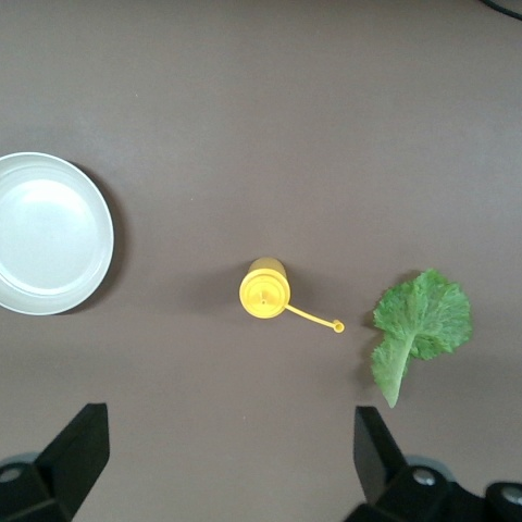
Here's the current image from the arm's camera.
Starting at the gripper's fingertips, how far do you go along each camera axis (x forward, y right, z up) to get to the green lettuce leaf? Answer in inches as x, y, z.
(13.7, 8.0, -0.5)
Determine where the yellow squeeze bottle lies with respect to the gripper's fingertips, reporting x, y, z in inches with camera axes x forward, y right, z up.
(8.5, 0.5, 1.4)
